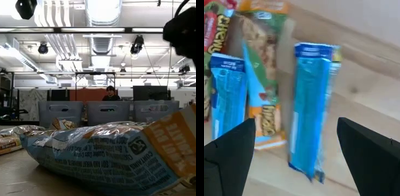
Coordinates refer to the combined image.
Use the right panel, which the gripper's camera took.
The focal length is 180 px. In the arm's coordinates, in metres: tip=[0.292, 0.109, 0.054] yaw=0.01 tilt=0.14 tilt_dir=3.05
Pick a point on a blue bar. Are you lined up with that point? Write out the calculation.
Blue bar: at (310, 109)
Spot straight below the gripper: (303, 100)
Offset right in the image ≈ 0.006 m
Offset up in the image ≈ -0.007 m
Image right, in the arm's axes = (cos(yaw), sin(yaw)) = (cos(0.01), sin(0.01)) = (1.000, 0.010)
Image up, in the arm's axes = (-sin(yaw), cos(yaw)) = (-0.010, 1.000)
Move = offset right * image right + offset up * image up = 0.006 * (1.000, 0.010) + (-0.007) * (-0.010, 1.000) = (0.006, -0.007) m
Target = tip + move = (0.292, 0.109) + (0.006, -0.007) = (0.298, 0.102) m
Length of the move = sqrt(0.006^2 + (-0.007)^2) = 0.009 m
Lined up (within 0.02 m)? 0.009 < 0.02, so yes
